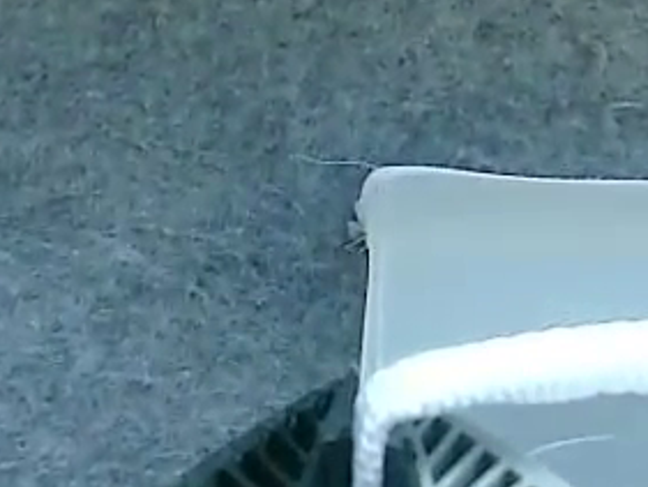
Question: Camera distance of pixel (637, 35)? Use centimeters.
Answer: 28.5 centimeters

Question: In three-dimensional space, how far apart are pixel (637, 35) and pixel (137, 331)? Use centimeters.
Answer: 15.8 centimeters

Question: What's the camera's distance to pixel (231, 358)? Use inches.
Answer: 10.9 inches

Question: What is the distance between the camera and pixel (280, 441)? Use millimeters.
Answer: 126 millimeters

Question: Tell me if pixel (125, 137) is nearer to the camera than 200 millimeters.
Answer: no

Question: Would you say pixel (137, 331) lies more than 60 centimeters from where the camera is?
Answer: no

